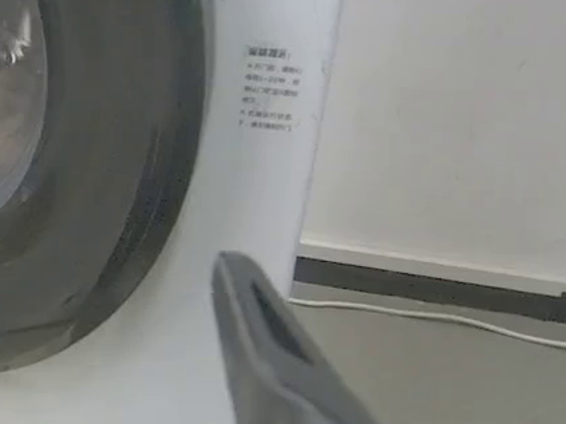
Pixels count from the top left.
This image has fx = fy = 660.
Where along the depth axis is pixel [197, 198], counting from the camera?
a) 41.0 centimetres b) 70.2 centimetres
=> a)
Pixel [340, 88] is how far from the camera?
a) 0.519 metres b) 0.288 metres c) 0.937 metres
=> c)
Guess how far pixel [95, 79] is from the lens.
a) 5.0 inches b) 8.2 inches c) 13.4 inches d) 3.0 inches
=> c)
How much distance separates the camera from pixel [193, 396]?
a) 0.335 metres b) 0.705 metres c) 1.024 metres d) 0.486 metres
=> d)
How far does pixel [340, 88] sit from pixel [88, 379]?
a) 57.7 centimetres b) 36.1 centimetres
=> a)
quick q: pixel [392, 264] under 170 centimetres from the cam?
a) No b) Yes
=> b)
